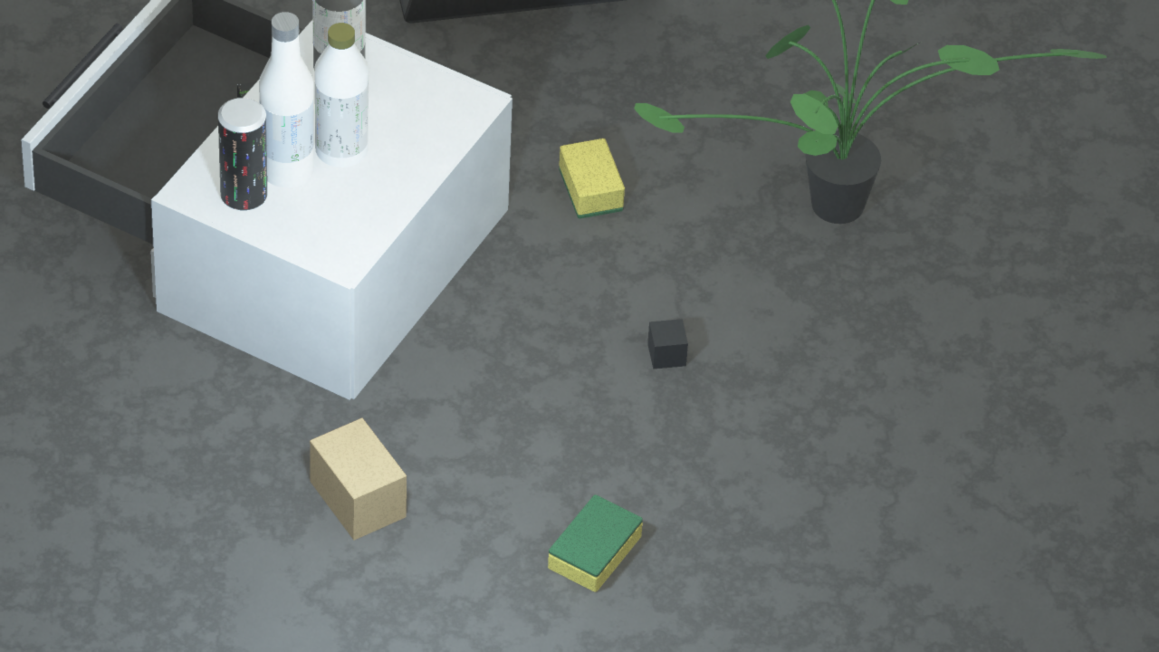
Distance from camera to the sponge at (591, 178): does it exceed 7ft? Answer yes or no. Yes.
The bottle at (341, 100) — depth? Around 16.5ft.
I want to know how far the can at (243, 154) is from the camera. Around 16.4ft.
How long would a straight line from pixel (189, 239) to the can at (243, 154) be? Around 0.5ft.
